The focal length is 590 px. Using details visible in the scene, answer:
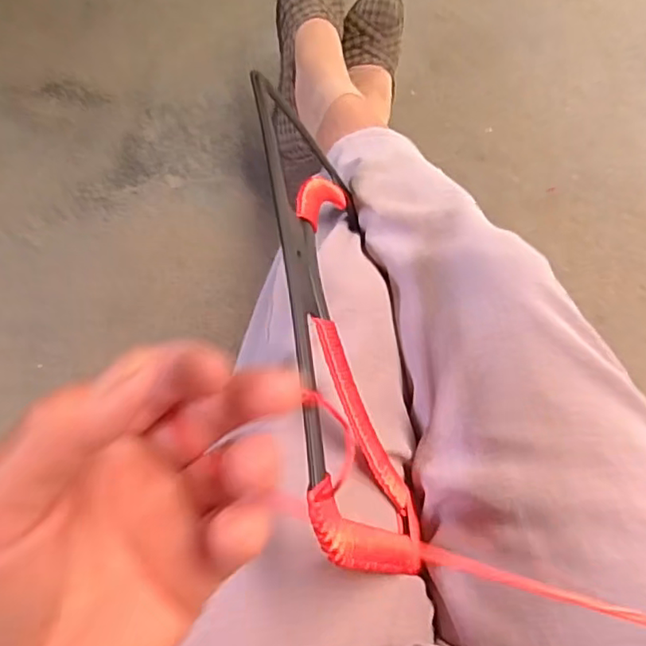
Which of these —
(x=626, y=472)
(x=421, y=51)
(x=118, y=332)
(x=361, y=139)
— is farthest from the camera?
(x=421, y=51)

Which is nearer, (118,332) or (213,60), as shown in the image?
(118,332)

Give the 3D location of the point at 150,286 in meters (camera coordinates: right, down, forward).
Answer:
(-0.236, -0.050, 0.810)

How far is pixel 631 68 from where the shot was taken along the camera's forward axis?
914 mm

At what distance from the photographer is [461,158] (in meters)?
0.86

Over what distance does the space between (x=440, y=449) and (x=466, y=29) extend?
2.547 ft

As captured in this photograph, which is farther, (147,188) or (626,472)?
(147,188)

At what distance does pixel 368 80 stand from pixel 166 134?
31.3 cm

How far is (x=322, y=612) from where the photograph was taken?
0.30 meters

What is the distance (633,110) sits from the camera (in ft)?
2.93

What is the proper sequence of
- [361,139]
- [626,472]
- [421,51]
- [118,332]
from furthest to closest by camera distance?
[421,51], [118,332], [361,139], [626,472]

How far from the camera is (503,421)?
0.33 metres

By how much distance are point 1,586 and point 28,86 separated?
36.53 inches

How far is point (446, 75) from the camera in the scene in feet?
2.92

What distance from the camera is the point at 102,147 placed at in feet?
2.84

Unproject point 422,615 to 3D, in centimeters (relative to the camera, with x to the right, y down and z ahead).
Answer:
(5.6, 16.3, 32.8)

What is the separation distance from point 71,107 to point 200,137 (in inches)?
7.87

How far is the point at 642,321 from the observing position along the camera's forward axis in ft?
2.53

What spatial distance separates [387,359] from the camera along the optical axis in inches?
15.72

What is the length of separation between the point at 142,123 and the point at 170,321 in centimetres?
30.7

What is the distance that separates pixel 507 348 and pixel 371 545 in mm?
137

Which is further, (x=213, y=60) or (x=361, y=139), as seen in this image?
(x=213, y=60)

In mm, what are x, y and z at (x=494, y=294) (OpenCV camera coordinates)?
(103, -17, 354)
